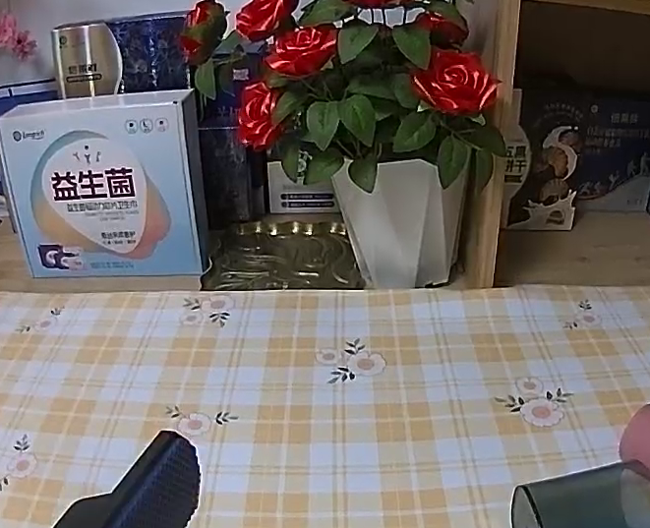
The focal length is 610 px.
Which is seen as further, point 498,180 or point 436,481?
point 498,180

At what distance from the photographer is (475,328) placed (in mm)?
633

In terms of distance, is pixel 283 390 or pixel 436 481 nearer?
pixel 436 481

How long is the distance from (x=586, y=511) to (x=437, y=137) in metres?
0.380

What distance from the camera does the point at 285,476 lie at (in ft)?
1.536

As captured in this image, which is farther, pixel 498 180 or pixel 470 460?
pixel 498 180

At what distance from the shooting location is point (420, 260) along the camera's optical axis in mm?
708

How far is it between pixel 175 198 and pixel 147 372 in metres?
0.253

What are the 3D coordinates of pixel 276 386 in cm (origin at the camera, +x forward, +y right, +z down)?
(56.7, -4.8, 11.6)

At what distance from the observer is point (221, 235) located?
0.908 meters

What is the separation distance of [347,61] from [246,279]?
1.138ft

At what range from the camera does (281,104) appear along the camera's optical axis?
579 millimetres

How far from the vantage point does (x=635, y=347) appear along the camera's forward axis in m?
0.582

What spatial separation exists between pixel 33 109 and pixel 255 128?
0.346 metres

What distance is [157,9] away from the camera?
0.915 meters

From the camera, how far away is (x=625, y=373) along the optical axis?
0.549 metres

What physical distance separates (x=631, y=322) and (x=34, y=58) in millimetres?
1034

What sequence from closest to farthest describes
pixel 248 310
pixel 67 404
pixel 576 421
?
pixel 576 421
pixel 67 404
pixel 248 310

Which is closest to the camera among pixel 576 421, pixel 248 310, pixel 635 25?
pixel 576 421

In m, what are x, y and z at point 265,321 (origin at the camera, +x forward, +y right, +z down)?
(0.661, -0.065, 0.062)

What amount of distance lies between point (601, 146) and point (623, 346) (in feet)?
1.383

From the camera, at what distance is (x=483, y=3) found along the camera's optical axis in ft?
2.012

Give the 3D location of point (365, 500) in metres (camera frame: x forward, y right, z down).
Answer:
(0.441, 0.026, 0.182)
